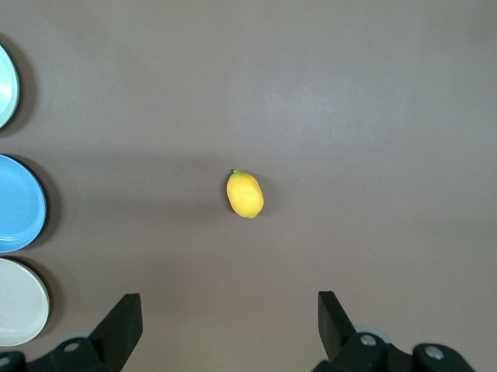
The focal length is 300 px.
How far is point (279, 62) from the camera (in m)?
0.53
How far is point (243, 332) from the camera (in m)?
0.63
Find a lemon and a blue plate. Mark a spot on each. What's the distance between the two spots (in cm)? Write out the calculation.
Lemon: at (244, 191), depth ≈ 51.9 cm
Blue plate: at (23, 203), depth ≈ 58.3 cm
Difference in the image plane ≈ 43.4 cm
Depth difference = 58.3 - 51.9 = 6.4 cm
Distance = sqrt(difference in the image plane^2 + depth difference^2) = sqrt(43.4^2 + 6.4^2) = 43.9 cm
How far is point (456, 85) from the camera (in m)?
0.53
